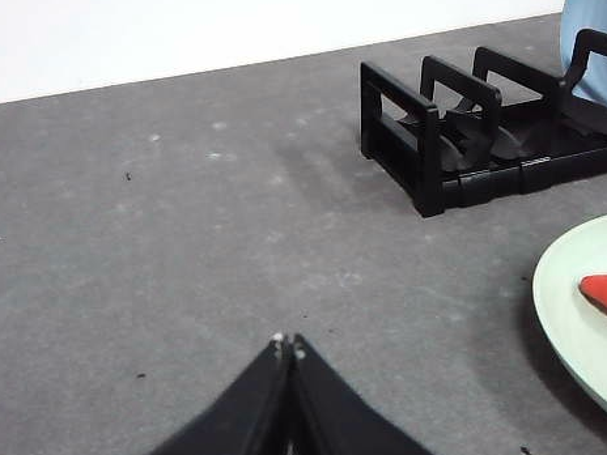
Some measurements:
<question>Need depth of the surface at (427, 371) from the camera.</question>
<answer>The depth is 0.294 meters.</answer>
<question>Looking from the camera, how much further away is the surface at (39, 144) than the surface at (603, 348)?</question>
<answer>0.289 meters, approximately.</answer>
<question>Please identify which of the surface at (224, 357) and the surface at (394, 24) is nearest the camera.</question>
<answer>The surface at (224, 357), it seems.</answer>
<question>How far apart, point to point, are the surface at (459, 430) and the surface at (603, 348)?</question>
<answer>I'd say 0.090 meters.</answer>
